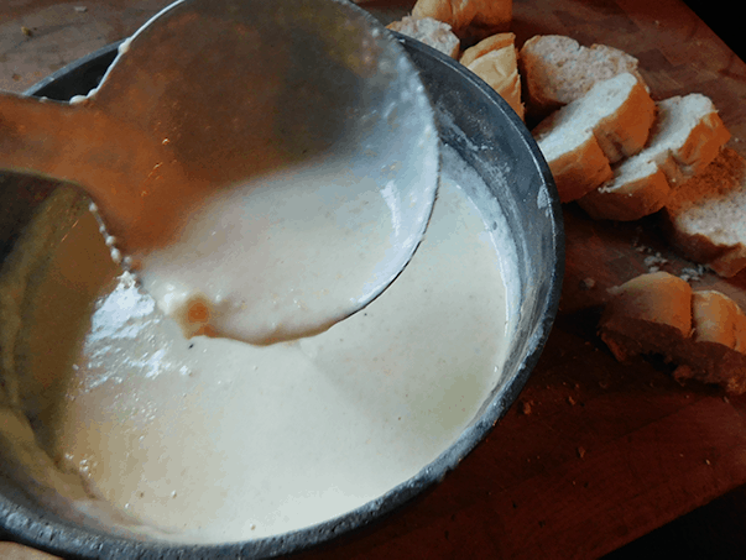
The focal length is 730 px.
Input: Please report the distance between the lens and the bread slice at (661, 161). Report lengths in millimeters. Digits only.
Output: 293
